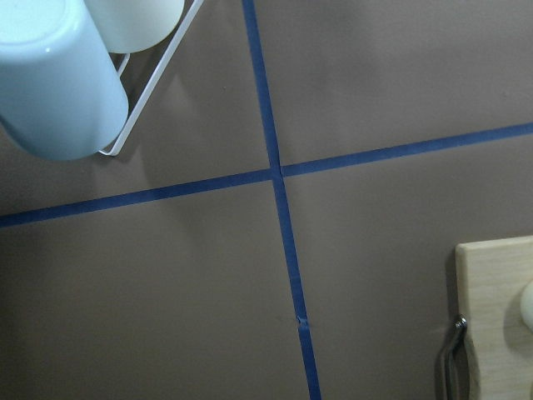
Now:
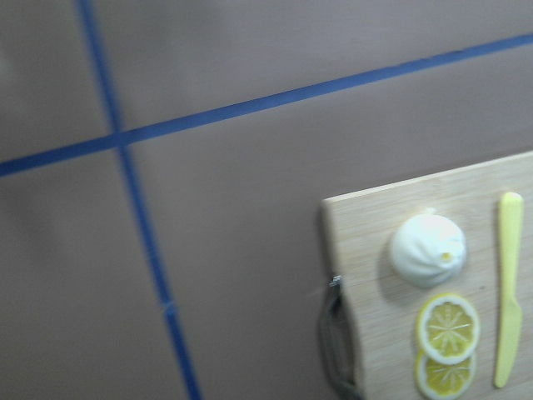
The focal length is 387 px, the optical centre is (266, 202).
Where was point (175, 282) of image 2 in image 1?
[310, 303]
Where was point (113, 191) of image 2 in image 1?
[267, 217]
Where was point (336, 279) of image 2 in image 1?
[463, 321]
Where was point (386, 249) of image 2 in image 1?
[515, 300]
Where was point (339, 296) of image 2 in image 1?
[463, 338]
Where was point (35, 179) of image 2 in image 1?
[205, 201]
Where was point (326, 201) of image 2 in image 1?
[461, 247]
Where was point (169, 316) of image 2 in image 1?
[301, 331]
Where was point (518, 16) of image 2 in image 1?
out of view
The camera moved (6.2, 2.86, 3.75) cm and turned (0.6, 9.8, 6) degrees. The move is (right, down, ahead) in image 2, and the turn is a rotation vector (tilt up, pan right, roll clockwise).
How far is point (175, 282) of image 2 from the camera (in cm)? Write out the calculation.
In image 1: (310, 303)
Lens distortion: small
With the camera's turn undone = (310, 303) rotated by (-0.6, -9.8, -6) degrees = (254, 305)
Shift in x = 254 - 175 = 79 px
Pixels from centre = 254 - 266 = -12 px
Depth = (focal length * move right - pixels from centre * move ahead) / shift = (387 * 6.2 - (-12) * 3.75) / 79 = (2399.4 - (-45)) / 79 = 2444.4 / 79 = 30.9 cm
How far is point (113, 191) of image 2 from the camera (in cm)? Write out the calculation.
In image 1: (267, 217)
Lens distortion: small
With the camera's turn undone = (267, 217) rotated by (-0.6, -9.8, -6) degrees = (202, 225)
Shift in x = 202 - 113 = 89 px
Pixels from centre = 202 - 266 = -64 px
Depth = (focal length * move right - pixels from centre * move ahead) / shift = (387 * 6.2 - (-64) * 3.75) / 89 = (2399.4 - (-240)) / 89 = 2639.4 / 89 = 29.7 cm
